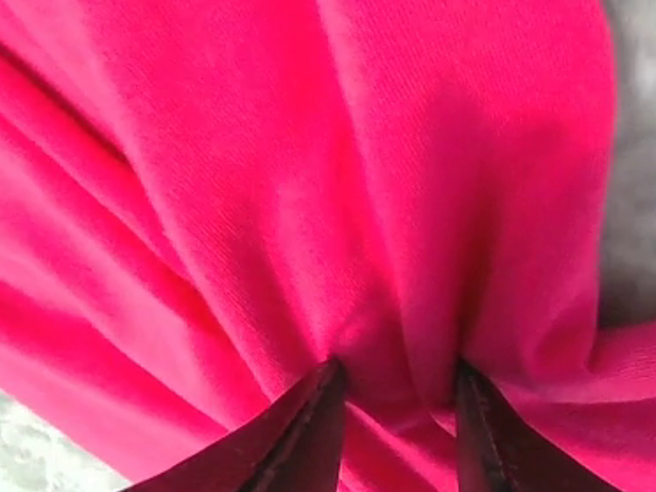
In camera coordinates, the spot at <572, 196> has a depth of 10.8 cm.
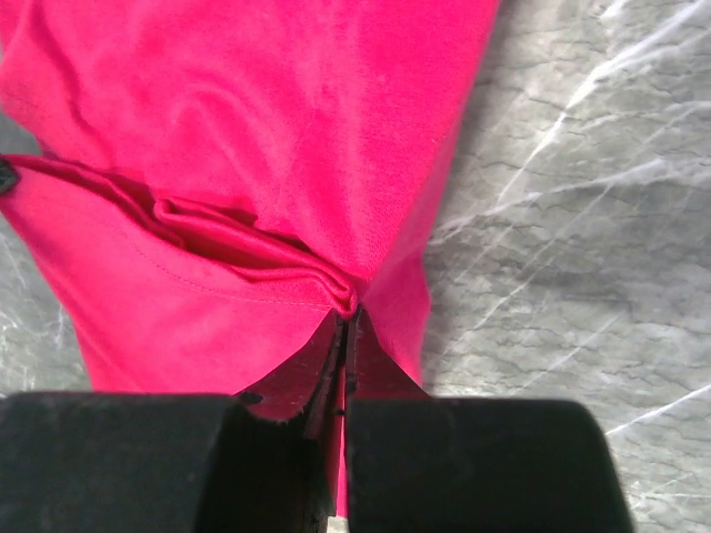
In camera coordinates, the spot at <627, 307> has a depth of 15.6 cm.
